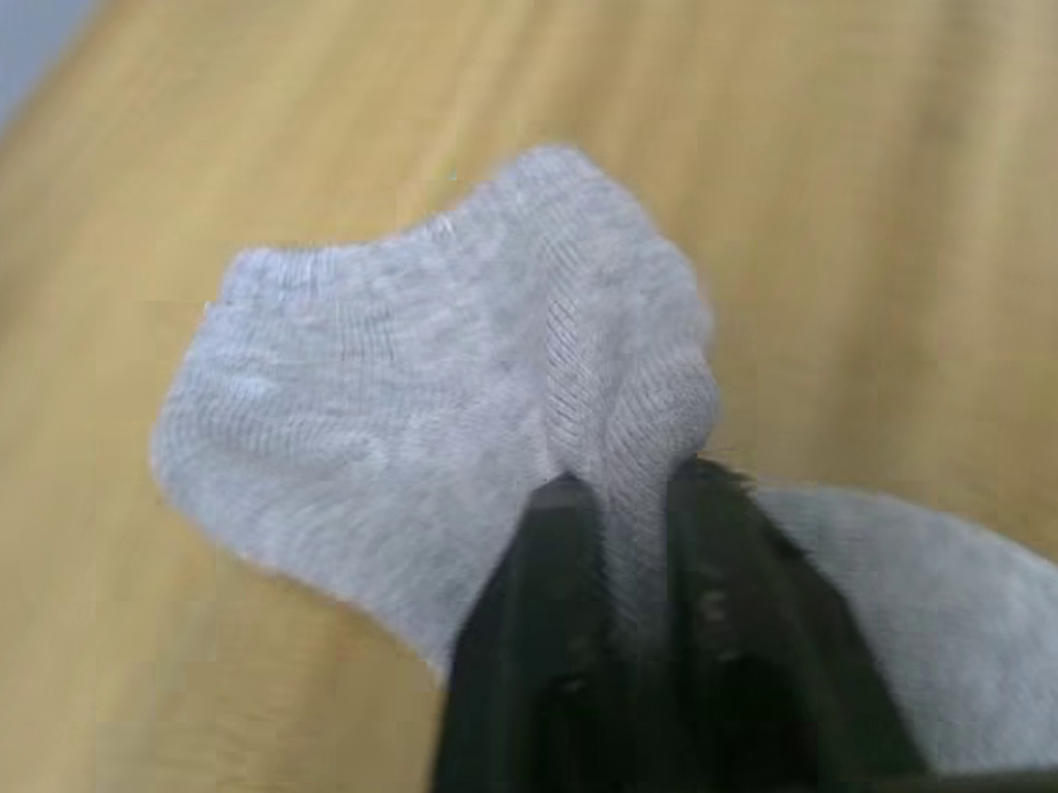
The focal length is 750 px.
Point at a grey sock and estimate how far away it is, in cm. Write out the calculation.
Location: (374, 403)
Edge pixels: (356, 604), (602, 174)
Apparent span = sqrt((602 - 356)**2 + (604 - 174)**2) = 495 px
Physical span ~ 8.1 cm
Distance = focal length * physical span / apparent span = 750 * 8.1 / 495 = 12.3 cm
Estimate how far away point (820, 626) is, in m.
0.073
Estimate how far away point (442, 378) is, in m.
0.120
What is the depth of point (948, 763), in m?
0.088
